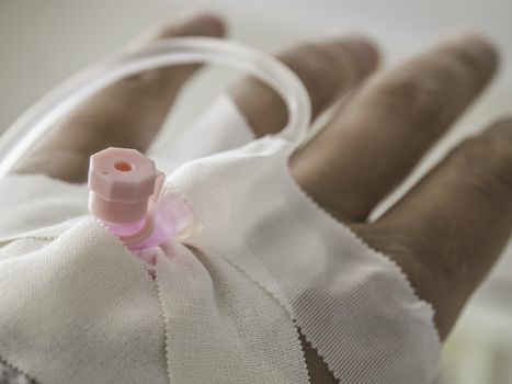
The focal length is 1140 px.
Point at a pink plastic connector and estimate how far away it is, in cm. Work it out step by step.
Position in the image: (134, 199)
Endpoints: (93, 155), (169, 237)
Span in the image = sqrt((169 - 93)^2 + (237 - 155)^2) = 112 px
True span ≈ 1.3 cm
Depth = focal length * true span / span in the image = 1140 * 1.3 / 112 = 13.2 cm
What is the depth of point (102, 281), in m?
0.132
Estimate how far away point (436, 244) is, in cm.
16.1
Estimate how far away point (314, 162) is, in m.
0.173
